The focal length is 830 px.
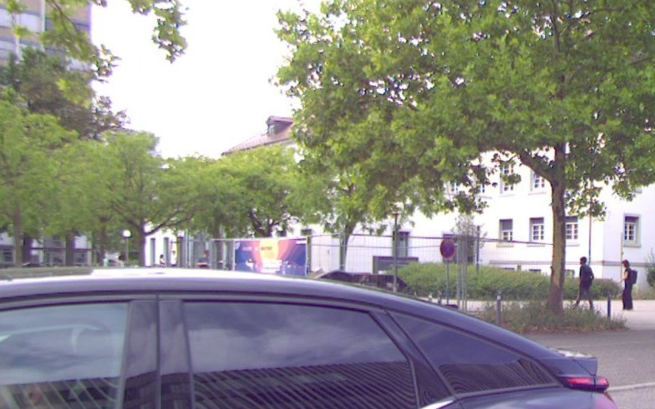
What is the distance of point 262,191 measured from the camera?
34175 mm

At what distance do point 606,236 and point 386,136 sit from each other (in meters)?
27.5

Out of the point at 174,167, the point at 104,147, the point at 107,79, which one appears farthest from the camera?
the point at 174,167

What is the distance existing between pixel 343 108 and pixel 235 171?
1834 cm

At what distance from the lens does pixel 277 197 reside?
35.1 m

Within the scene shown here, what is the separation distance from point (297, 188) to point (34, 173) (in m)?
8.90

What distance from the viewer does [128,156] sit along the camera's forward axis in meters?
32.1

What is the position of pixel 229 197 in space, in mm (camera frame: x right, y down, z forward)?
(-3660, -220, 33587)

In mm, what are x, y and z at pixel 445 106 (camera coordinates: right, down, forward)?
(2073, -1649, 14490)

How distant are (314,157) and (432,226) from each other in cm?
2571

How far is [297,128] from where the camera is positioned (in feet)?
61.2

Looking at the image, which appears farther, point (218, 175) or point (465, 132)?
point (218, 175)

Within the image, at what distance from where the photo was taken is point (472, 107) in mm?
15384

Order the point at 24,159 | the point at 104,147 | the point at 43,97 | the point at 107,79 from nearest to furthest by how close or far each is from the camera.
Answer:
the point at 107,79, the point at 24,159, the point at 104,147, the point at 43,97

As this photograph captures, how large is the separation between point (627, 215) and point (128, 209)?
24.3 metres

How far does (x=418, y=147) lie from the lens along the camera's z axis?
14908 mm

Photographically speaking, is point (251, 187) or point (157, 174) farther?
point (251, 187)

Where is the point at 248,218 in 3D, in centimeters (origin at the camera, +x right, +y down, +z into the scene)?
(-335, 64, 3824)

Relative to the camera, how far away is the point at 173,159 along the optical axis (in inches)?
1334

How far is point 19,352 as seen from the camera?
2.27 metres

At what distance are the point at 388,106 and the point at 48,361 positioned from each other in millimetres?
14899

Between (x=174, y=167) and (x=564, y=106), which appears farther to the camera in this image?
(x=174, y=167)

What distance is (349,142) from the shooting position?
1613cm
